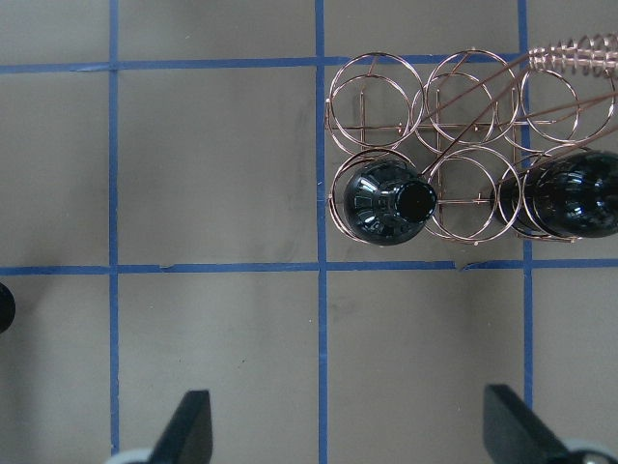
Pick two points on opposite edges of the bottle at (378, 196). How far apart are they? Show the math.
Real span ≈ 6.8 cm
Opposite edges: (356, 172), (415, 234)
Span in pixels = √((415 - 356)² + (234 - 172)²) = 86 px
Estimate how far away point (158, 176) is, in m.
0.523
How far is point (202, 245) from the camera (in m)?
0.523
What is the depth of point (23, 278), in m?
0.526
